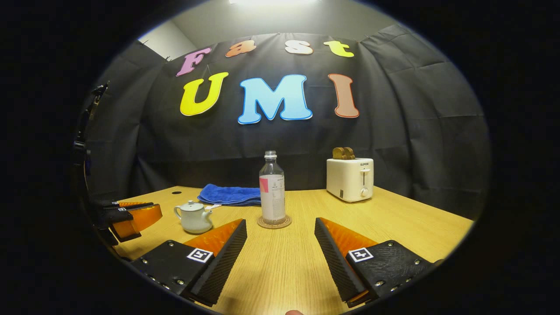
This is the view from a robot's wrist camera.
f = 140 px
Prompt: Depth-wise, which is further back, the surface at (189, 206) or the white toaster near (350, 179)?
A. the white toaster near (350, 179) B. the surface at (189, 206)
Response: A. the white toaster near (350, 179)

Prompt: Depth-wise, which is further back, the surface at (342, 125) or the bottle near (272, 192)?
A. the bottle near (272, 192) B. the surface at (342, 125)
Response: B. the surface at (342, 125)

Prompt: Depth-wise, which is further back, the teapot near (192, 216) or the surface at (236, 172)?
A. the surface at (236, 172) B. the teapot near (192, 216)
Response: A. the surface at (236, 172)

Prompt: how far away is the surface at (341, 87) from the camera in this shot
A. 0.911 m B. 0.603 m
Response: B. 0.603 m

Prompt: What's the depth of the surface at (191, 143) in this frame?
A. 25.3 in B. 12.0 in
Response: A. 25.3 in

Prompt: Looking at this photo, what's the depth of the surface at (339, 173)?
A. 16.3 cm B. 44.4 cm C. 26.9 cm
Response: B. 44.4 cm

